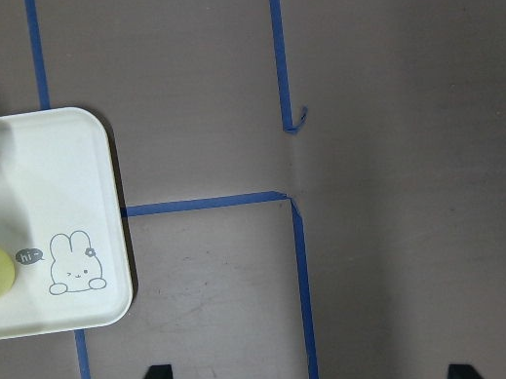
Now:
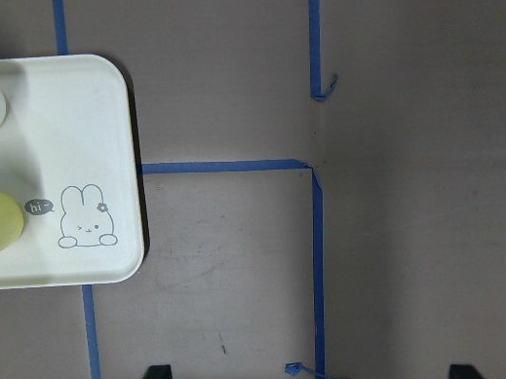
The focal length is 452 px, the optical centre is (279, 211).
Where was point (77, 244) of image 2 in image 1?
[67, 290]
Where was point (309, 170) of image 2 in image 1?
[288, 201]
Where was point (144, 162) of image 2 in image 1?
[129, 205]
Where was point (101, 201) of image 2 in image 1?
[89, 246]
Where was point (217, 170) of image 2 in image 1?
[199, 208]
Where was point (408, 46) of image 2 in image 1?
[372, 76]
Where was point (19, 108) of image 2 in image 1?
[6, 163]
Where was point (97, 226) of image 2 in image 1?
[86, 271]
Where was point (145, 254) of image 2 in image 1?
[134, 295]
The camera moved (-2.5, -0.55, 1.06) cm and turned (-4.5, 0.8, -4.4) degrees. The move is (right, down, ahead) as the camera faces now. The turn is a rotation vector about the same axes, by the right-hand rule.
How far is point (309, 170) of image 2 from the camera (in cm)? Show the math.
In image 1: (288, 201)
Lens distortion: small
With the camera's turn undone = (288, 201) rotated by (4.5, -0.8, 4.4) degrees = (284, 166)
Parallax in x = 284 − 309 = -25 px
Pixels from centre = 284 − 279 = 5 px
Depth = (focal length × move right − pixels from centre × move ahead) / parallax = (452 × (-2.5) − 5 × 1.06) / (-25) = (-1130 − 5.3) / (-25) = -1135.3 / (-25) = 45.4 cm
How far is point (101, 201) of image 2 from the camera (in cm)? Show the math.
In image 1: (89, 246)
Lens distortion: small
With the camera's turn undone = (89, 246) rotated by (4.5, -0.8, 4.4) degrees = (81, 196)
Parallax in x = 81 − 101 = -20 px
Pixels from centre = 81 − 279 = -198 px
Depth = (focal length × move right − pixels from centre × move ahead) / parallax = (452 × (-2.5) − (-198) × 1.06) / (-20) = (-1130 − (-209.88)) / (-20) = -920.12 / (-20) = 46.0 cm
